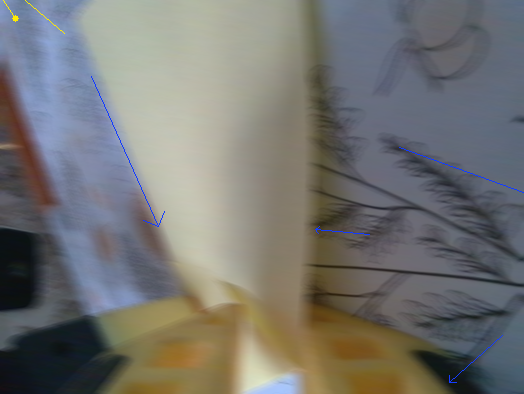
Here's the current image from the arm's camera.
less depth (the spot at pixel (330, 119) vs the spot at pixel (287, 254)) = spot at pixel (330, 119)
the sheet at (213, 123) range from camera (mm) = 94
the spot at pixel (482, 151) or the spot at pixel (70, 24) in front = spot at pixel (482, 151)
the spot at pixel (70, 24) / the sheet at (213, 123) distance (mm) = 139
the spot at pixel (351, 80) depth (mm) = 61
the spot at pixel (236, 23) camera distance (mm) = 76
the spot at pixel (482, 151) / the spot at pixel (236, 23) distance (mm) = 60
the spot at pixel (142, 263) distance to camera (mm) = 206
